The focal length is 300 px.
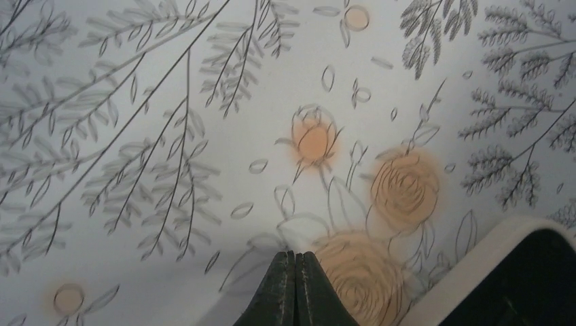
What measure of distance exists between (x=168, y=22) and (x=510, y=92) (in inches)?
5.17

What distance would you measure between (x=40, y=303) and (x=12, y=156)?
4.4cm

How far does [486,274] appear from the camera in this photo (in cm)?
9.7

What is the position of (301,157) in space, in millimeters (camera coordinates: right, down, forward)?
(4, -2, 101)

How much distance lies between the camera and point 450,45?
0.371 feet

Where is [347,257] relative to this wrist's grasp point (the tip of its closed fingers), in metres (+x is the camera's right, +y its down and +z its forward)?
(0.018, -0.001, 0.007)

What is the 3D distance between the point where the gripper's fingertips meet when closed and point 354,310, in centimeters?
2.8

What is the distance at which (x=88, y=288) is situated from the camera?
0.288 ft

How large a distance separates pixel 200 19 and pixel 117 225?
2.81 inches

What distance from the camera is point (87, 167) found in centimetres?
8.9

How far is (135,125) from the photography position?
92 mm

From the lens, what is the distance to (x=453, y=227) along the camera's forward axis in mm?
110

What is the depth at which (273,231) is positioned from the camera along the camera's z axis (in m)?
0.10

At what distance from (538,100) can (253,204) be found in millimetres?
123

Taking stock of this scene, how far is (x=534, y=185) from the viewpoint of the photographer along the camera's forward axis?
4.60 inches

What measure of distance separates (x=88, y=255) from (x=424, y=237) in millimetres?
112

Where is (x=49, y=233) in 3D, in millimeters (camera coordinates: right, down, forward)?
(-72, 21, 87)

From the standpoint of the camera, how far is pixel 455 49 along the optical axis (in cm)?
11.4

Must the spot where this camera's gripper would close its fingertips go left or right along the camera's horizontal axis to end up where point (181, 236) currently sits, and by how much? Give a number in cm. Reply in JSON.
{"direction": "left", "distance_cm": 3.6}

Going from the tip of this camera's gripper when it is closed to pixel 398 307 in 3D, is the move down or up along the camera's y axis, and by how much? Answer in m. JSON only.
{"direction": "down", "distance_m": 0.017}

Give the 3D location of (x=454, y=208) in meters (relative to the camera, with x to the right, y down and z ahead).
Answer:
(0.062, 0.018, 0.110)

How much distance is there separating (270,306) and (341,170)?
56mm
